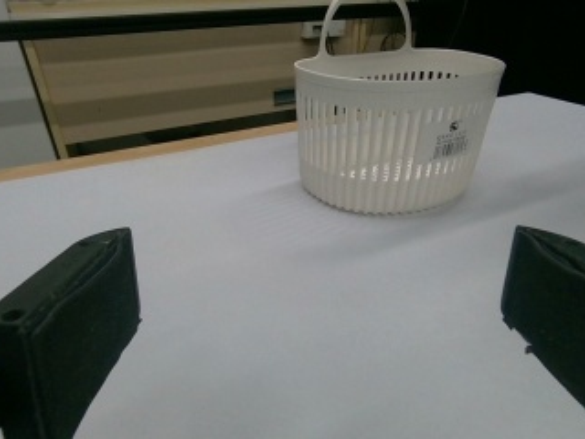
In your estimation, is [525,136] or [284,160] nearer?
[284,160]

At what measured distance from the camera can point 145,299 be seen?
0.224 meters

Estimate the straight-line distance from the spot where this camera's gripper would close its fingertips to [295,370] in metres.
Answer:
0.094

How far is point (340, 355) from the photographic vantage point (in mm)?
191

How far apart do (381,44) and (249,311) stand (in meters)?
1.689

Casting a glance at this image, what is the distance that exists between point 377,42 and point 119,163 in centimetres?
152.0

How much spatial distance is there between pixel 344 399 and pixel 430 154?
0.179m

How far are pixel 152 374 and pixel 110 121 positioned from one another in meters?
1.340

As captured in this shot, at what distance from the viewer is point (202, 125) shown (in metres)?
1.504

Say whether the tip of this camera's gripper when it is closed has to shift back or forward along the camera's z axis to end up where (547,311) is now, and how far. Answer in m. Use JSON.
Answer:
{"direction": "back", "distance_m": 0.032}

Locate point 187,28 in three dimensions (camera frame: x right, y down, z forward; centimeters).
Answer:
(-27.5, -49.9, 102.1)

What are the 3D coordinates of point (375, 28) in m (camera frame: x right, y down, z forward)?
(0.336, -0.775, 1.619)

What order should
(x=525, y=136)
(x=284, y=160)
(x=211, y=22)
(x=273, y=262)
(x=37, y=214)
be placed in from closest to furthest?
(x=273, y=262)
(x=37, y=214)
(x=284, y=160)
(x=525, y=136)
(x=211, y=22)

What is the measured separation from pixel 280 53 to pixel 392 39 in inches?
19.73

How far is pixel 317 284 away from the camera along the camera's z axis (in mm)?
237

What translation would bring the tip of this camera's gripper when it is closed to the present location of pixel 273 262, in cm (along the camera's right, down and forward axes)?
(-1.8, 2.0, 14.2)

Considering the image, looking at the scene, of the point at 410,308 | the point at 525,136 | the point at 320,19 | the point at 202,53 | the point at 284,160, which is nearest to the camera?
the point at 410,308

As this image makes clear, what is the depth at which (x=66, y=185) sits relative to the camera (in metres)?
0.353

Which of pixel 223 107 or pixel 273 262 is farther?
pixel 223 107

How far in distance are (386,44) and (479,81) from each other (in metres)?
1.561

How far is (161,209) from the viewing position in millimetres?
316

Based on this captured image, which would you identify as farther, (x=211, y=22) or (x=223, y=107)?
(x=223, y=107)

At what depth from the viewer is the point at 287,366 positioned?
0.186m

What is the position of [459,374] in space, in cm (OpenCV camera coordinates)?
(7.6, 7.0, 18.3)

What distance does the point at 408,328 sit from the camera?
8.13 inches

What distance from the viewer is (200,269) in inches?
9.80

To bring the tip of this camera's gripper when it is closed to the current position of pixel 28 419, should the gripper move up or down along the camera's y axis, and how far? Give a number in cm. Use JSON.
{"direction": "down", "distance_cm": 2.2}
